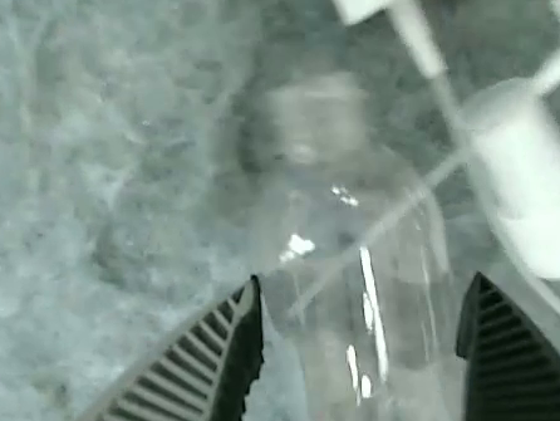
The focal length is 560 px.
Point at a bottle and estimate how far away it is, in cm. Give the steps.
Location: (363, 299)
Edges: (274, 324), (453, 289)
Apparent size = √((453 - 274)² + (324 - 289)²) = 182 px
Real size ≈ 4.7 cm
Distance = focal length × real size / apparent size = 560 × 4.7 / 182 = 14.5 cm
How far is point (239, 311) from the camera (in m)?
0.12
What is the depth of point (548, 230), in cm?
13.0
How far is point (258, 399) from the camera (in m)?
0.15
